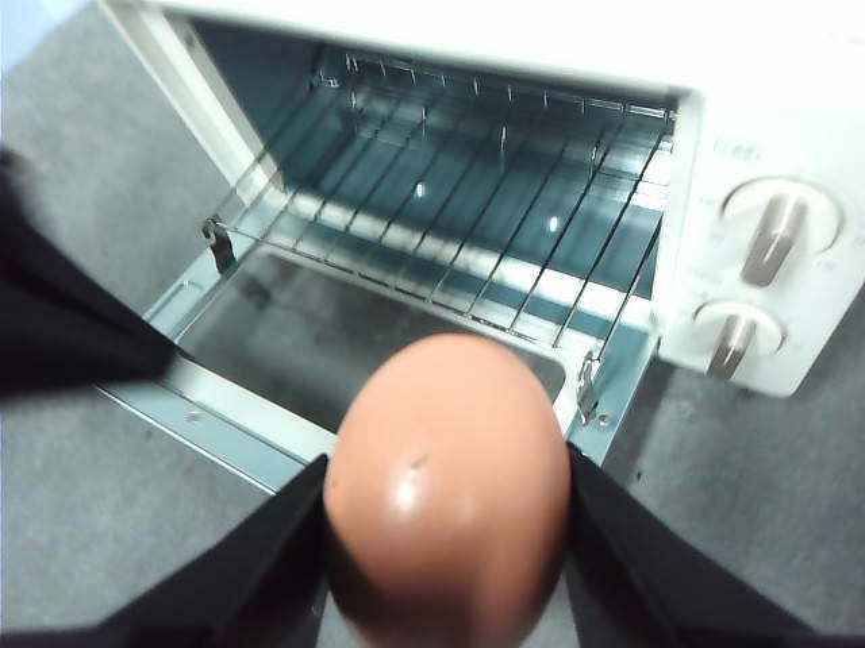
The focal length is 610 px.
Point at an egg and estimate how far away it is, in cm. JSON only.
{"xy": [449, 478], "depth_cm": 8.7}
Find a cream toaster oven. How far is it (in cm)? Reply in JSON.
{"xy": [611, 188], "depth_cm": 39.5}
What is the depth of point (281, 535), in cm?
8.7
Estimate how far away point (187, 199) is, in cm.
50.0
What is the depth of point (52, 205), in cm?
53.0
